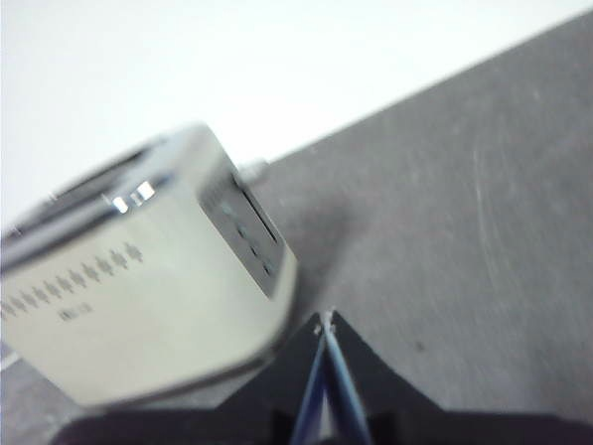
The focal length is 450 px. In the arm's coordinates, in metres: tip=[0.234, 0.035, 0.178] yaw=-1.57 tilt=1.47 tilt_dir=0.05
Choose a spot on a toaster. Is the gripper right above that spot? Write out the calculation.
Toaster: at (149, 280)
Spot straight below the gripper: below the picture
Error right in the picture ≈ -0.163 m
Error up in the picture ≈ 0.186 m
Picture right, in the arm's axes = (cos(yaw), sin(yaw)) = (cos(-1.57), sin(-1.57)) = (0.001, -1.000)
Picture up, in the arm's axes = (-sin(yaw), cos(yaw)) = (1.000, 0.001)
Move = error right × picture right + error up × picture up = -0.163 × (0.001, -1.000) + 0.186 × (1.000, 0.001) = (0.186, 0.163) m
Goal = tip + move = (0.234, 0.035) + (0.186, 0.163) = (0.420, 0.198) m
Length of the move = √(0.186² + 0.163²) = 0.247 m
Lined up (within 0.02 m)? 0.247 ≥ 0.02, so no
